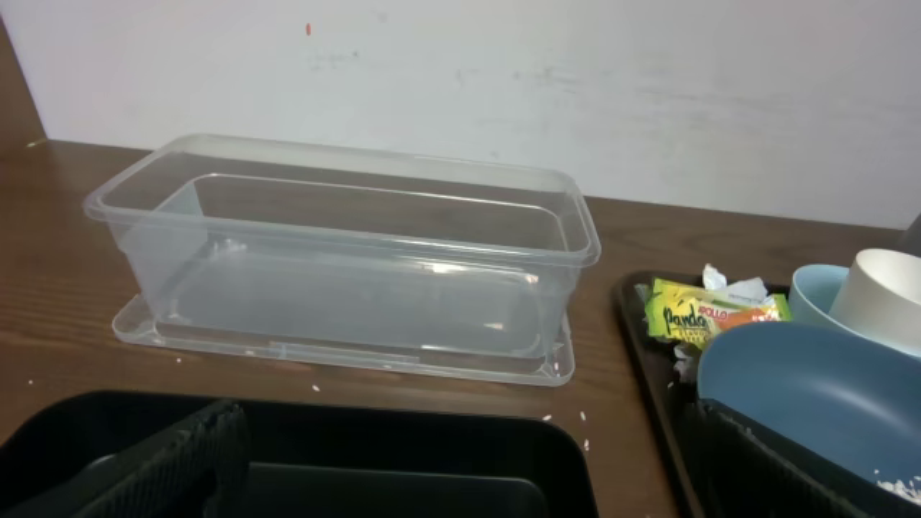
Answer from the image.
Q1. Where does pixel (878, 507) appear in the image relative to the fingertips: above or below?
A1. below

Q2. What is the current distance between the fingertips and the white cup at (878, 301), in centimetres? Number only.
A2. 36.3

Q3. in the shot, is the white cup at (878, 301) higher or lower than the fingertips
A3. higher

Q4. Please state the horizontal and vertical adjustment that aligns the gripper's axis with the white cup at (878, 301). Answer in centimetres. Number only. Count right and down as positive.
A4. (28.6, 9.3)

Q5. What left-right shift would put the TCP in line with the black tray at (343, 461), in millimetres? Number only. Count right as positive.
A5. -65

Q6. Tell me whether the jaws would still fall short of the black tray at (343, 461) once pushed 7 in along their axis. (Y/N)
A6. N

